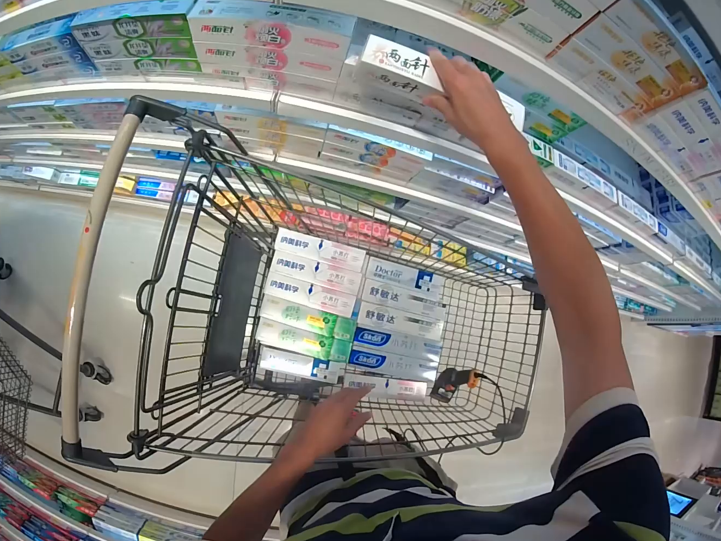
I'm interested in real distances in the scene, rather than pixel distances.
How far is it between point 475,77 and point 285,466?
21.22 inches

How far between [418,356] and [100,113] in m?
1.030

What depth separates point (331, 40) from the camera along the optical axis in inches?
14.26

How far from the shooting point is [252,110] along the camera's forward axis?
22.27 inches

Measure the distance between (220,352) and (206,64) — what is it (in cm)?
52.0

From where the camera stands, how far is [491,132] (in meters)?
0.312

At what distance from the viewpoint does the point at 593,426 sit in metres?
0.192

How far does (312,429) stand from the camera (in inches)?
16.61

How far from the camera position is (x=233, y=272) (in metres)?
0.604

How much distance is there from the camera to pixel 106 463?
0.982ft

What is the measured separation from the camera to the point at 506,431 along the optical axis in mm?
614

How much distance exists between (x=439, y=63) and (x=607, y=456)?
424 millimetres

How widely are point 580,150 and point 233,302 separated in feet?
2.659

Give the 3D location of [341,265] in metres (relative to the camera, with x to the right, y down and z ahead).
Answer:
(-0.047, -0.012, 0.826)

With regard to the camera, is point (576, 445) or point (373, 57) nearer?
point (576, 445)

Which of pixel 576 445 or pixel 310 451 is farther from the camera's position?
pixel 310 451

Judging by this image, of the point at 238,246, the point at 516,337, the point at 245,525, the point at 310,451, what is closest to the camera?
the point at 245,525

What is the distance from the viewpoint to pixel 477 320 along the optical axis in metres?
0.937

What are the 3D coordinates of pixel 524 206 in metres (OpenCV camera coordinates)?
(0.168, -0.066, 0.310)

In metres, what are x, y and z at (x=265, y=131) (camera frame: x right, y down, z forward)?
(-0.200, -0.296, 0.646)

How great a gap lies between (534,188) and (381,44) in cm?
23.7

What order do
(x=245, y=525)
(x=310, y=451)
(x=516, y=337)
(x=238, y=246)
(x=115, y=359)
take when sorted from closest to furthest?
(x=245, y=525)
(x=310, y=451)
(x=238, y=246)
(x=516, y=337)
(x=115, y=359)

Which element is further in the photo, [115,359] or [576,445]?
[115,359]
